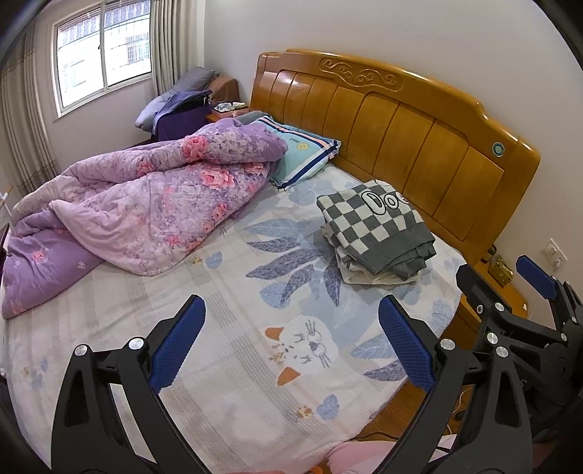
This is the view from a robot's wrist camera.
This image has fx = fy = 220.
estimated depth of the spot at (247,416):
383 mm.
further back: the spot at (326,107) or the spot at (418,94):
The spot at (326,107).
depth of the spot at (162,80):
1876 mm.
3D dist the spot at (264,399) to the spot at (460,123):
1088 mm.
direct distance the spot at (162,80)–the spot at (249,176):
2401 mm.
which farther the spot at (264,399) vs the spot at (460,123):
The spot at (460,123).
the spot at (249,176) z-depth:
833 mm.
